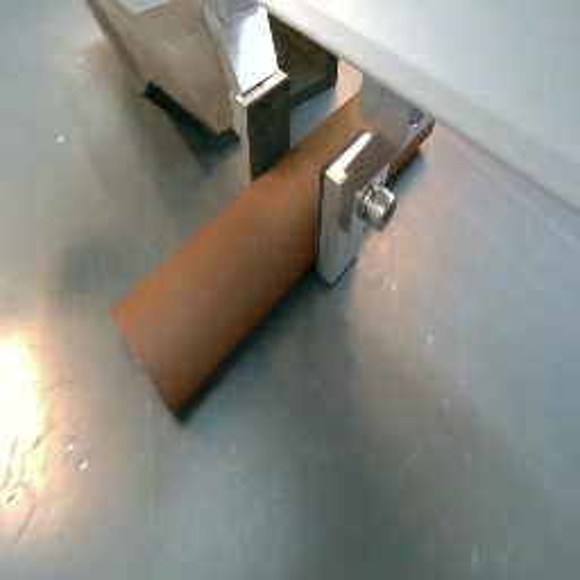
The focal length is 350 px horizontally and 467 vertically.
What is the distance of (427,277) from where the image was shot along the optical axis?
141mm

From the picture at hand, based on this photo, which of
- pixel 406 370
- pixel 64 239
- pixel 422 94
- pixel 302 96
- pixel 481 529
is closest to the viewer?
pixel 422 94

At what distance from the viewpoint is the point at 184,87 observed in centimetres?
19.2

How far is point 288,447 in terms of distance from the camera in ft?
0.372

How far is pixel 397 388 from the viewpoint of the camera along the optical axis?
121 millimetres

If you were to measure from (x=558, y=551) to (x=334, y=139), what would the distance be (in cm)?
13.1

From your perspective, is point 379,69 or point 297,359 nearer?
point 379,69

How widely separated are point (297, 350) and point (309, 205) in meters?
0.044

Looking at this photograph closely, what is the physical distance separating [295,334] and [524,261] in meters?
0.097

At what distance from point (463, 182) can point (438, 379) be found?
8.0 cm

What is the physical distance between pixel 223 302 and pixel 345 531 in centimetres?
6.7

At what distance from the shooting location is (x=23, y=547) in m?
0.103

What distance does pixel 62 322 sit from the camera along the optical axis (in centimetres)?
13.6

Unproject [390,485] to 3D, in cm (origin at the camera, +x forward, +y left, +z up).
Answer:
(10.7, -3.3, -4.5)

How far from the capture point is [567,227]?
15.1 cm

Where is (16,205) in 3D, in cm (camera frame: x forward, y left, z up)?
(16.6, 12.6, 3.0)

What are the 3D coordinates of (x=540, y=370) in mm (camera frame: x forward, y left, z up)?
(122, -90, -21)

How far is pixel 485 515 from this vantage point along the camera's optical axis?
0.103 m

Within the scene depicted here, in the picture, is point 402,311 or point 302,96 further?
point 302,96

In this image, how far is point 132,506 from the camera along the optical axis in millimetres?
107

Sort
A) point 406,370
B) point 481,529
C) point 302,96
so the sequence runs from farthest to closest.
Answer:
point 302,96, point 406,370, point 481,529

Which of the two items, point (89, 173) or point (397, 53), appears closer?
point (397, 53)

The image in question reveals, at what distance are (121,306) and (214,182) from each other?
6.8 cm
